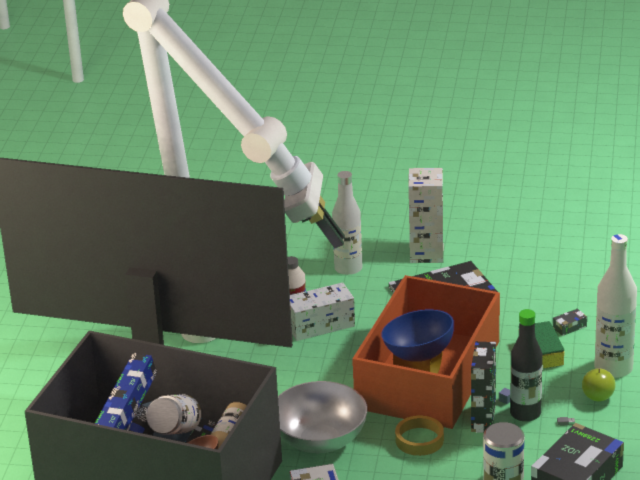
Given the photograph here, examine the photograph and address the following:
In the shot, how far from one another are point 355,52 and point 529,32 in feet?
1.48

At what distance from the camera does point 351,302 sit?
13.894 ft

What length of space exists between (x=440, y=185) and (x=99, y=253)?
778 millimetres

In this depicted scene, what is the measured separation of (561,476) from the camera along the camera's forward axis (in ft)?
12.31

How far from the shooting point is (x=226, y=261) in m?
3.91

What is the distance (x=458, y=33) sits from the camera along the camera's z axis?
5.34 metres

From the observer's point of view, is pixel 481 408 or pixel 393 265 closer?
pixel 481 408

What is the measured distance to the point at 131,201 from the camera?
3.90 meters

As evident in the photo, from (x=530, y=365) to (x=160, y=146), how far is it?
2.710 feet

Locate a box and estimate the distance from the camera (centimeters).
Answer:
(426, 215), 439.0 centimeters

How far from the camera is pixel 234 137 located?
493.8 centimetres

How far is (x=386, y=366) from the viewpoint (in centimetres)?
395.3

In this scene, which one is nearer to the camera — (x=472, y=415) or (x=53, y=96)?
(x=472, y=415)

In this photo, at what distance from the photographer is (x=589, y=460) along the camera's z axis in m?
3.79

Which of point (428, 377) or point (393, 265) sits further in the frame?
point (393, 265)

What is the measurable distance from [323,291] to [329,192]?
505mm

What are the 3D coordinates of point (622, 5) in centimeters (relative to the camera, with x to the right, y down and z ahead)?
(78.8, -61.1, 543.1)

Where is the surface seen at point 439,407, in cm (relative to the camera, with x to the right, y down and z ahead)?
(22.7, 31.8, 395.8)
